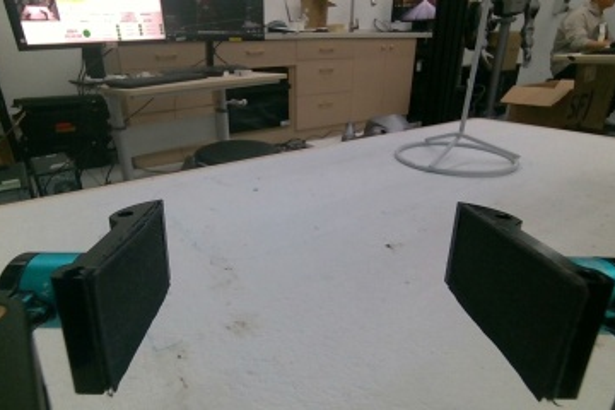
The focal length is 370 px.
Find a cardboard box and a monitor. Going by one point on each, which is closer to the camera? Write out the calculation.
Cardboard box: at (554, 99), depth ≈ 162.6 cm
Monitor: at (91, 19), depth ≈ 142.6 cm
Depths: 142.6 < 162.6
Closer to the camera: monitor
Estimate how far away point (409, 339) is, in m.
0.180
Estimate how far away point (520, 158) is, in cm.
42.8
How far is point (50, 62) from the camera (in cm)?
249.5
